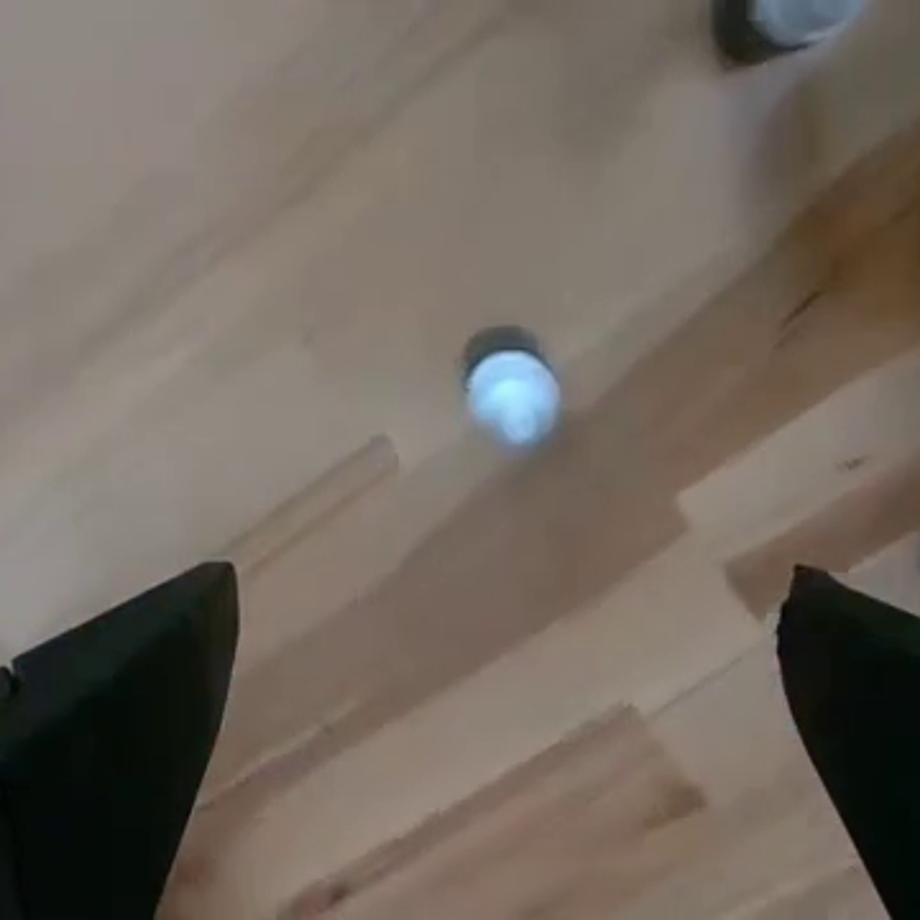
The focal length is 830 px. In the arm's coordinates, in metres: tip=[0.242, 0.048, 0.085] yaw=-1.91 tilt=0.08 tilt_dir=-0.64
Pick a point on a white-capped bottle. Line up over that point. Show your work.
White-capped bottle: at (512, 397)
Going straight down, the gripper lands at: (481, 446)
Offset right in the image ≈ 0.003 m
Offset up in the image ≈ 0.019 m
Image right, in the arm's axes = (cos(yaw), sin(yaw)) = (cos(-1.91), sin(-1.91)) = (-0.333, -0.943)
Image up, in the arm's axes = (-sin(yaw), cos(yaw)) = (0.943, -0.333)
Move = offset right · image right + offset up · image up = 0.003 · (-0.333, -0.943) + 0.019 · (0.943, -0.333) = (0.017, -0.009) m
Goal = tip + move = (0.242, 0.048) + (0.017, -0.009) = (0.259, 0.039) m
Length of the move = √(0.017² + (-0.009)²) = 0.019 m
Lined up before moving (within 0.02 m)? 0.019 < 0.02, so yes
